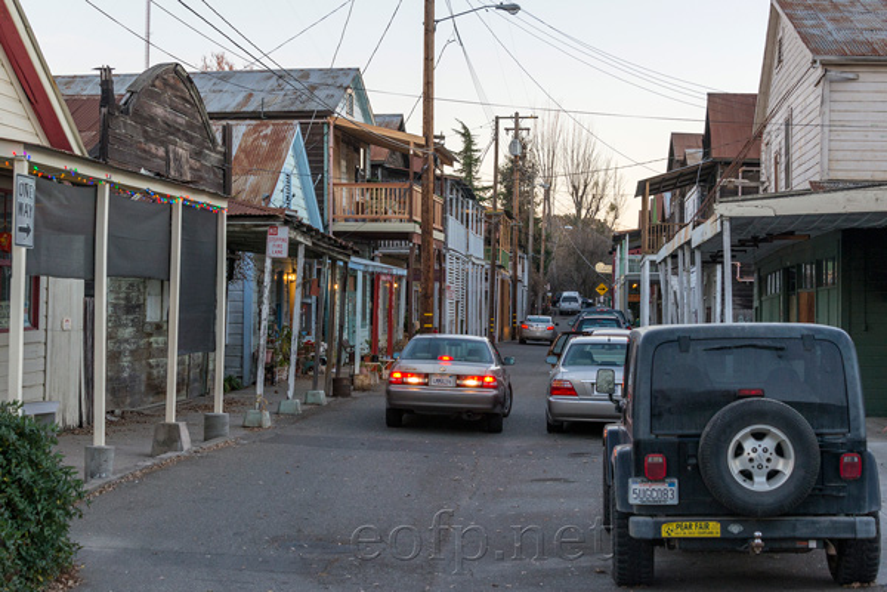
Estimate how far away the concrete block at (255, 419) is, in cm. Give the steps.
Edge pixels: (244, 419), (270, 419)
Real size ≈ 38.5 cm
Apparent size = 270 - 244 = 26 px
Focal length ≈ 1000 px
Depth = focal length × real size / apparent size = 1000 × 38.5 / 26 = 1480.8 cm
